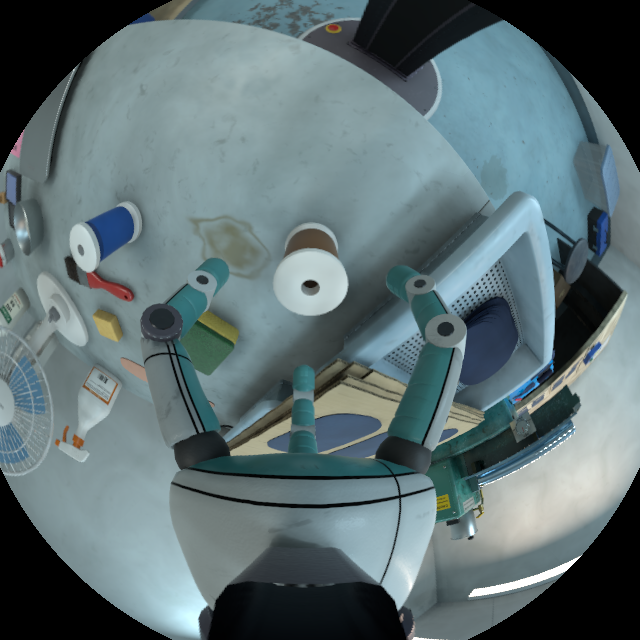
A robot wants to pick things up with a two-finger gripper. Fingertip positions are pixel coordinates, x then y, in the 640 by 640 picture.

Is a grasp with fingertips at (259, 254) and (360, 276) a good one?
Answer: Yes

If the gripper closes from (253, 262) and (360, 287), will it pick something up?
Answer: Yes

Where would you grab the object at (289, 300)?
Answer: [[265, 266], [356, 268]]

